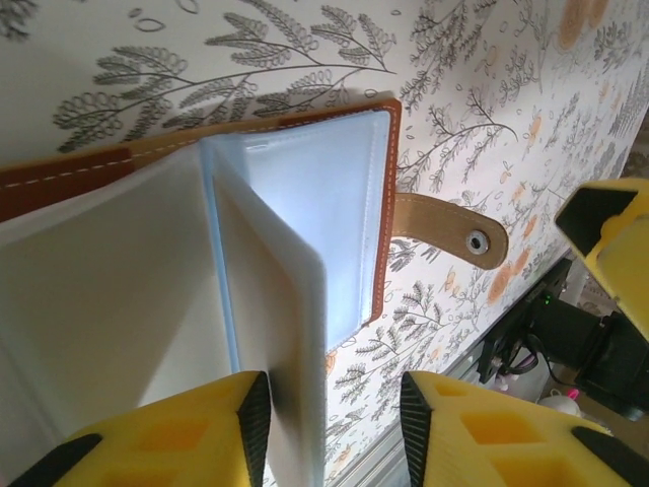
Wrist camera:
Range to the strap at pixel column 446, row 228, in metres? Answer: 0.161
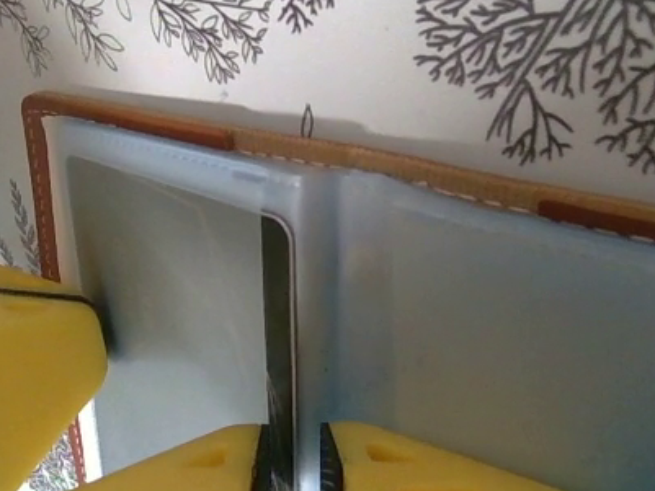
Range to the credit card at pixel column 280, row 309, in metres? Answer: 0.092
